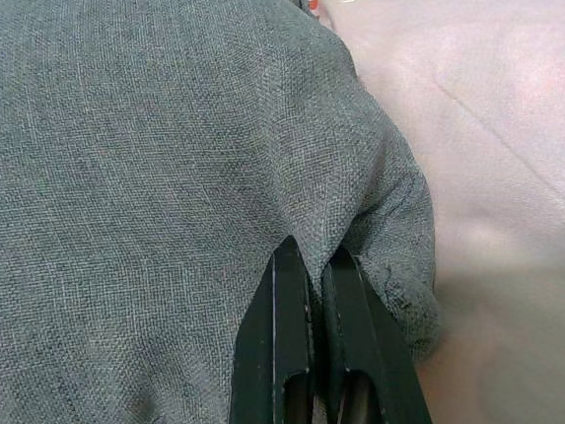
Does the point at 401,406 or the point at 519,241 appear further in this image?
the point at 519,241

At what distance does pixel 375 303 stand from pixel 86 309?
0.07m

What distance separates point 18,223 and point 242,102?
0.221ft

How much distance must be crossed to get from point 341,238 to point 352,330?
1.00 inches

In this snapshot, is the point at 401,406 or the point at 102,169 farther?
the point at 102,169

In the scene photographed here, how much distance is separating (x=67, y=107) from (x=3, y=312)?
57mm

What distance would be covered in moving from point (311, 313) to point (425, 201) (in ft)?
0.17

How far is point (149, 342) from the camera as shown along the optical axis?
0.318 ft

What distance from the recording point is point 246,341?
7.4 cm

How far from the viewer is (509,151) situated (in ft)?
0.40

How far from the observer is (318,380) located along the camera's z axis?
78 mm

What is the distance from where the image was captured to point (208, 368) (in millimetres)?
99

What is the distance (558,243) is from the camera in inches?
4.44

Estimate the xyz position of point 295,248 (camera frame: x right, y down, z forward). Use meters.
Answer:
(0.003, 0.008, 0.093)

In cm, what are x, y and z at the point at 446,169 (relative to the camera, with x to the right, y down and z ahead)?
(5.3, -1.4, 13.1)

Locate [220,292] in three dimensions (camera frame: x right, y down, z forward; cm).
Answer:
(-1.6, 2.1, 10.3)

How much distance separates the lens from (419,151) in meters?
0.14

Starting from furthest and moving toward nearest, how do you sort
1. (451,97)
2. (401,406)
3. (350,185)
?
(451,97)
(350,185)
(401,406)

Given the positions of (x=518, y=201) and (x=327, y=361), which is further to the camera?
(x=518, y=201)

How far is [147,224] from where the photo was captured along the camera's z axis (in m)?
0.11

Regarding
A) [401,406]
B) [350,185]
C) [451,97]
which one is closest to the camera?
[401,406]

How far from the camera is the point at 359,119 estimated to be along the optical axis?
10.5 centimetres

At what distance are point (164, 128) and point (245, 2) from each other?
51 mm
